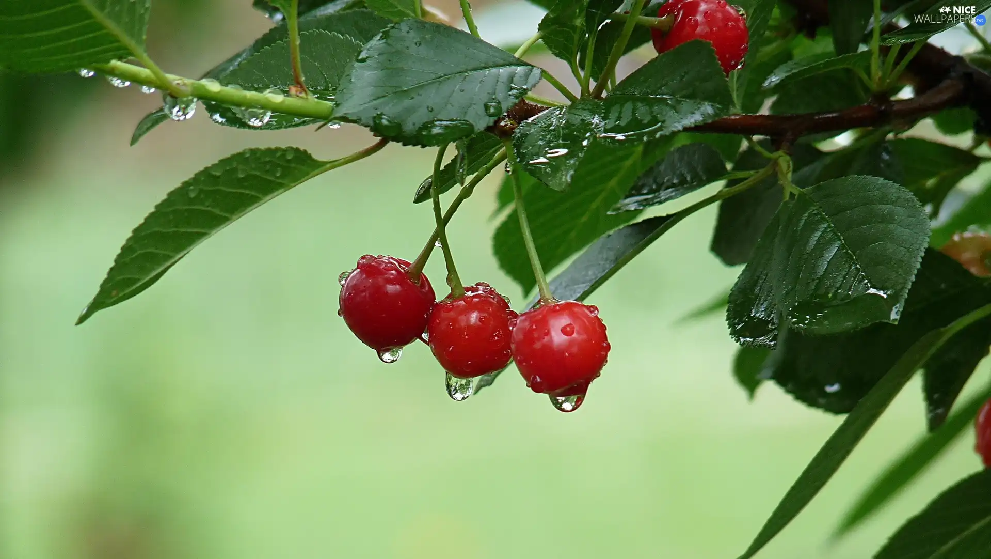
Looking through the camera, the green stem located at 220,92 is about 23.6 cm away.
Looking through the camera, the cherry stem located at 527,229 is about 26.6 cm away.
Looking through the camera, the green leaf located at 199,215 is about 25.7 cm away.
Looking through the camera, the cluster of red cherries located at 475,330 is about 27.1 cm away.
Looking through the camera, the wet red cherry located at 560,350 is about 25.6 cm away.
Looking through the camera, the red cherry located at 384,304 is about 27.7 cm away.
